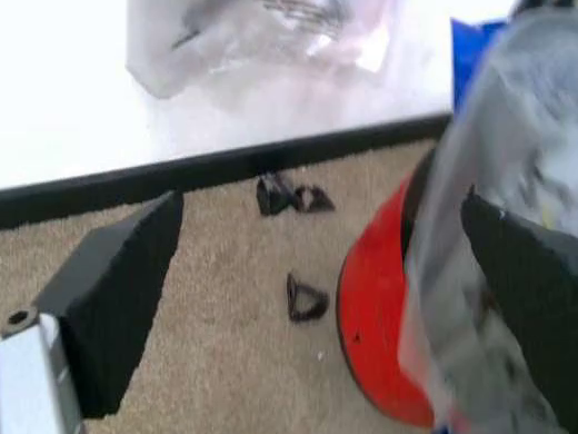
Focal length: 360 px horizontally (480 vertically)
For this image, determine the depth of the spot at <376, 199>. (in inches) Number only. 25.3
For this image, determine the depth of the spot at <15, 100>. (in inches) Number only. 14.6
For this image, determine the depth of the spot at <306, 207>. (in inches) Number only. 23.4
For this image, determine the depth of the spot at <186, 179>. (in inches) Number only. 21.0
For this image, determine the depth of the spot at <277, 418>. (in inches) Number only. 17.2
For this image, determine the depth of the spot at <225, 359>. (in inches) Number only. 17.8
